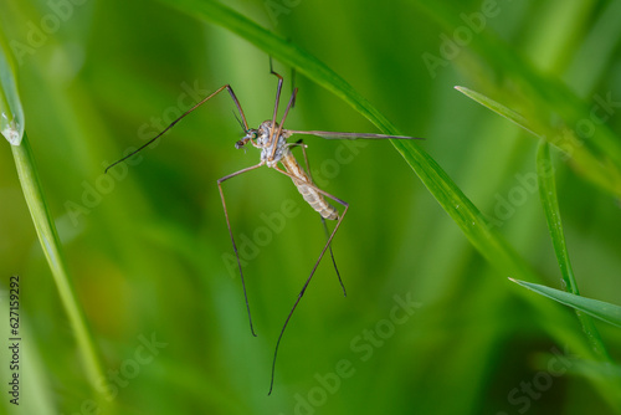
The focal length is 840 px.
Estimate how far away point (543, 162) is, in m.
0.08
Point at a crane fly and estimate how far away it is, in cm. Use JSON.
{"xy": [290, 169], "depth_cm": 11.5}
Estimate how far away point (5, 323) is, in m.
0.10
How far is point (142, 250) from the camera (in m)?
0.12
